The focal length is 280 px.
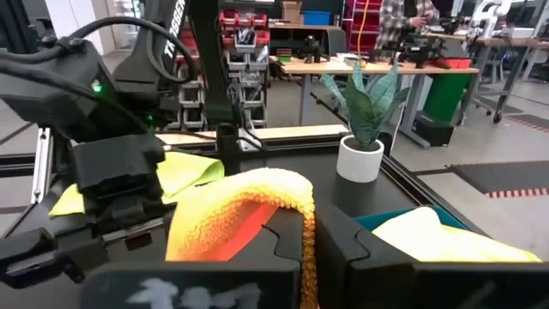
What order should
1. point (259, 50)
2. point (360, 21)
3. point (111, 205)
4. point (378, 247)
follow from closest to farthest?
point (378, 247) → point (111, 205) → point (259, 50) → point (360, 21)

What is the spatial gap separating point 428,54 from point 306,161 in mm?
2253

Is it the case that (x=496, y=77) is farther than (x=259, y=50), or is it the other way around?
(x=496, y=77)

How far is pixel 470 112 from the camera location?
12.169 ft

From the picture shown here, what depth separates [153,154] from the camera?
0.211 m

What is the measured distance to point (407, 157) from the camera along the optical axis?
2.523m

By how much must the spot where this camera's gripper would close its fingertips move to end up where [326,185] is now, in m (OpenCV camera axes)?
(0.101, 0.046, 0.485)

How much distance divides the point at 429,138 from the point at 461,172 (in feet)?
1.784

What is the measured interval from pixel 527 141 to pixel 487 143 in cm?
51.7

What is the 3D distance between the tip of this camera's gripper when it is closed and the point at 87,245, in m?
0.185

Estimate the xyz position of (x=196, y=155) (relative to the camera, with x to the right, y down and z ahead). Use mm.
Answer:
(-184, 0, 659)

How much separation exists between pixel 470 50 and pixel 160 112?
12.217ft

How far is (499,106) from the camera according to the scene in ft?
11.057

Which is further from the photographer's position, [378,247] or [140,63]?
[140,63]

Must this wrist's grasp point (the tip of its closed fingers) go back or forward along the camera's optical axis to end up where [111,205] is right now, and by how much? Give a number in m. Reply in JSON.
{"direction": "forward", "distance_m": 0.110}

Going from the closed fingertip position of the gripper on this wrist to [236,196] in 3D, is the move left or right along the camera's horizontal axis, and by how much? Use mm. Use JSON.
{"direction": "left", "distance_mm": 24}

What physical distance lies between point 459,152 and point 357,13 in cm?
208.1

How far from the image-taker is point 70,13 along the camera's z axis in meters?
4.276

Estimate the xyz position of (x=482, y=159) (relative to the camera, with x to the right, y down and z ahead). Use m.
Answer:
(1.921, 0.031, 2.530)

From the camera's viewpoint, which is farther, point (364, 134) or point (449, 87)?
point (449, 87)

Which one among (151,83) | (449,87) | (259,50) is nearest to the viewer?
(151,83)

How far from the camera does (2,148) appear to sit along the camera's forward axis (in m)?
2.382

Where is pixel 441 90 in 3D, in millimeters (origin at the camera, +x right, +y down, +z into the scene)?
(1787, -699, 2941)

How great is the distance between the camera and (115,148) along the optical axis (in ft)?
0.652

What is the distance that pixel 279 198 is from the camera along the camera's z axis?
9.0 cm

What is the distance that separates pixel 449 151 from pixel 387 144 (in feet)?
7.684

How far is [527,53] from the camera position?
3071 millimetres
